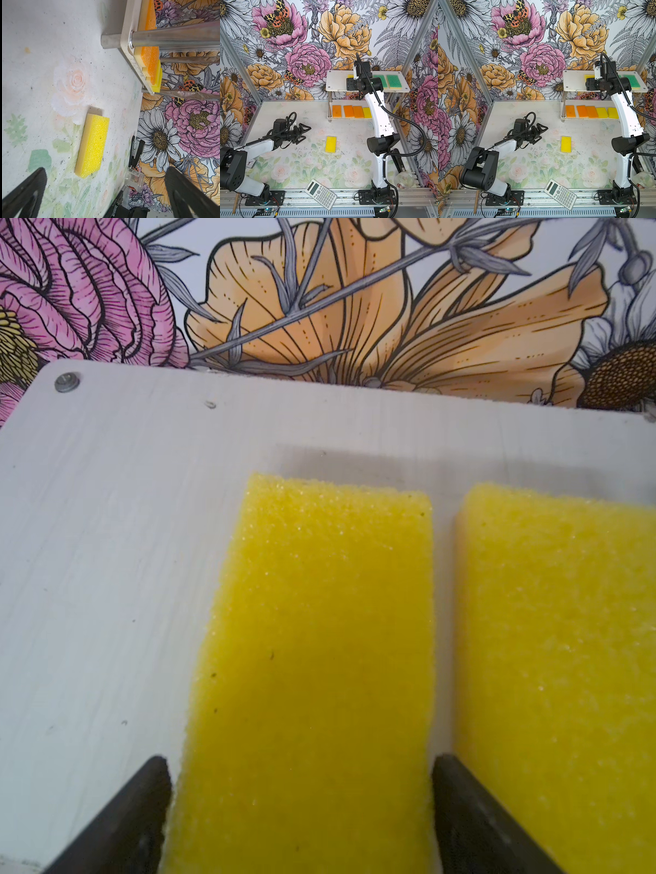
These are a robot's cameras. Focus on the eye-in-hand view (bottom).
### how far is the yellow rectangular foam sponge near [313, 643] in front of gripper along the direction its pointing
23 mm.

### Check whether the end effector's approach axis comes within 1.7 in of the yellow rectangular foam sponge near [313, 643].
Yes.

